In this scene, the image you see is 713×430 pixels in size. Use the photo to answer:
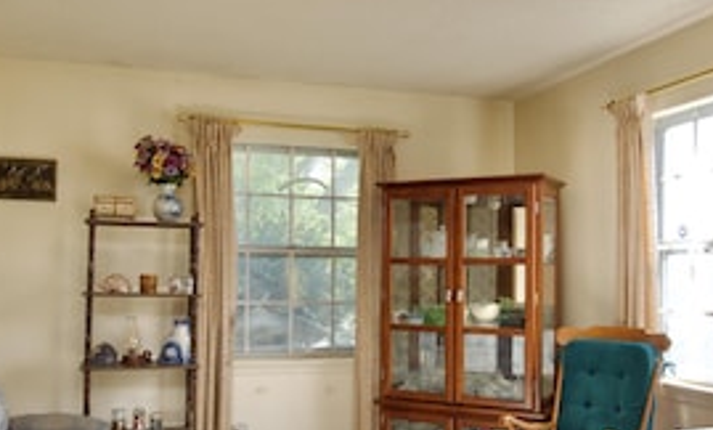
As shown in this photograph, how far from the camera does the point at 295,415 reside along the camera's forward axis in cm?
480

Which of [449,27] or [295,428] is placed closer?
[449,27]

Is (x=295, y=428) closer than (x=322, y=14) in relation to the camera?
No

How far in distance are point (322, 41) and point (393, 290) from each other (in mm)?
1504

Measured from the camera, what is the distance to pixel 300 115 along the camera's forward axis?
16.5 ft

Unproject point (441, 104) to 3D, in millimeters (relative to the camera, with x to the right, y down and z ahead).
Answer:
(561, -708, 5364)

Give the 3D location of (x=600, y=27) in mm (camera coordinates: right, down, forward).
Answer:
(1191, -892, 4000)

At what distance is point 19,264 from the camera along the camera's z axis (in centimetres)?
440

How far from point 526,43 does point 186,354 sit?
248 cm

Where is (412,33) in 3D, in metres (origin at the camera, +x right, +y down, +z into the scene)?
(0.28, -0.89, 4.08)

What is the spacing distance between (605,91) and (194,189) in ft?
7.90

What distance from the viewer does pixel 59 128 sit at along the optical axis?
456cm

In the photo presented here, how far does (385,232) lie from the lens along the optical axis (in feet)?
15.6

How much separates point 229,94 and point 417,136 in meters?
1.26

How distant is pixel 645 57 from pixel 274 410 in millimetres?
2897

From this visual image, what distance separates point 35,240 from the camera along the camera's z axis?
445 cm

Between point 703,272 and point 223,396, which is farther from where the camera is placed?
point 223,396

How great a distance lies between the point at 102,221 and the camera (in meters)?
4.18

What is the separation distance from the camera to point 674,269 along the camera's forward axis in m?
3.95

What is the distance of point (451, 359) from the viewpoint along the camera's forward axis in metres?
4.47

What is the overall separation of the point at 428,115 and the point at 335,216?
94 centimetres
